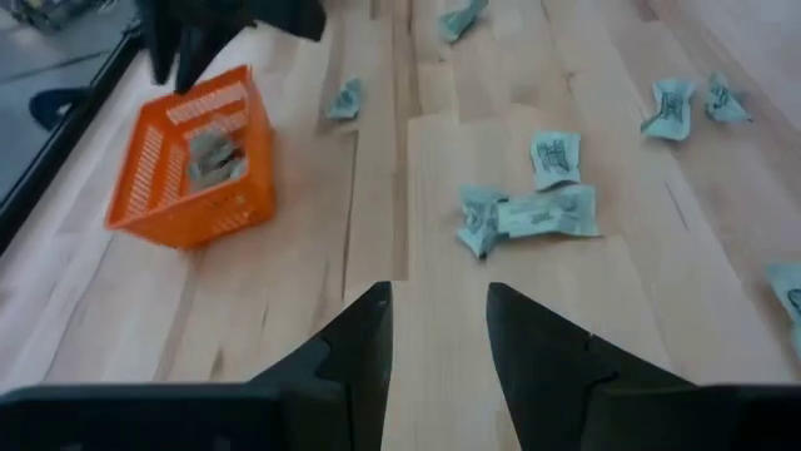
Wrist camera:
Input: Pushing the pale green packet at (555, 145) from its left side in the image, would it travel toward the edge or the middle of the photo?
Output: the edge
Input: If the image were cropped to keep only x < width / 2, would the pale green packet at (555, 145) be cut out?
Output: yes
